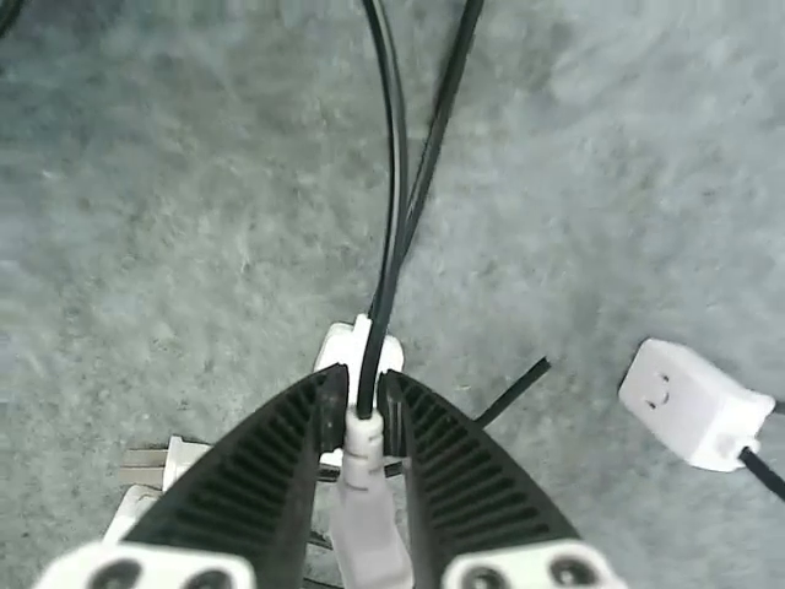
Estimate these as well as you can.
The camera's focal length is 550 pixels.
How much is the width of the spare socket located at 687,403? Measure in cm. 3.4 cm
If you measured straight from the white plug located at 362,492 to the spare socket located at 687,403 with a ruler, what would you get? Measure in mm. 129 mm
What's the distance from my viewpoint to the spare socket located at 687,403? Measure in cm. 19.5 cm
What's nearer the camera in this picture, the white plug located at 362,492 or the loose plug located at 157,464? the white plug
